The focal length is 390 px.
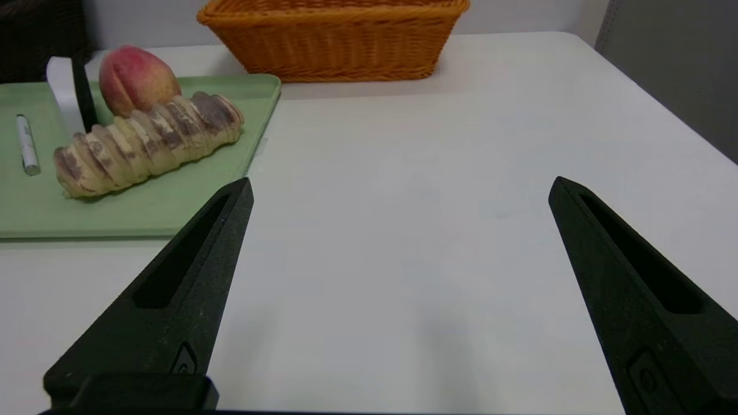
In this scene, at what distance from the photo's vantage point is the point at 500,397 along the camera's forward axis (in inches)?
7.22

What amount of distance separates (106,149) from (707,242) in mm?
430

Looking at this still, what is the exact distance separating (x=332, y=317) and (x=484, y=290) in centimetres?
9.1

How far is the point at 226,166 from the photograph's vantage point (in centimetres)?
33.8

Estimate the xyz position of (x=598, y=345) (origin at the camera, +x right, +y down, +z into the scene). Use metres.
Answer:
(0.119, 0.071, 0.202)

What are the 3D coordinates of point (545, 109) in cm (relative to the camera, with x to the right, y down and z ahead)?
(18.1, -10.1, 39.8)

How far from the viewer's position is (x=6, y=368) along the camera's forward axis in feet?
0.677

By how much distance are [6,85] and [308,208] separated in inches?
18.14

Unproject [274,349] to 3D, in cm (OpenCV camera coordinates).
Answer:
(-5.1, 7.6, 20.8)

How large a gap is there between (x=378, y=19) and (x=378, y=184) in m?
0.186

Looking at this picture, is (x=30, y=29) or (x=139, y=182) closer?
(x=139, y=182)

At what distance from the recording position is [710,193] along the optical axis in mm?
289

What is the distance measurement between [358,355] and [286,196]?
5.80 inches

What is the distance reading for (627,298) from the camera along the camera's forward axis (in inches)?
3.17

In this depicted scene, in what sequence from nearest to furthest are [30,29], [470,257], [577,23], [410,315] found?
[410,315]
[470,257]
[30,29]
[577,23]

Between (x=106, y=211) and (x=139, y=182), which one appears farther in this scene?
(x=139, y=182)

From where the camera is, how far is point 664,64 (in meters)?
0.638

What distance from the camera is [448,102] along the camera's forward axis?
41.9 cm

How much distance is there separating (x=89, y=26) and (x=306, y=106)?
428 mm

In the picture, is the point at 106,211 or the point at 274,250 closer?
the point at 274,250

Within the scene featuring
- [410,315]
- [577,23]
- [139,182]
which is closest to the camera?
[410,315]

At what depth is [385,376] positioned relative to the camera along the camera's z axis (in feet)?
0.635

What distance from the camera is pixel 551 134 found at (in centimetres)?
36.1
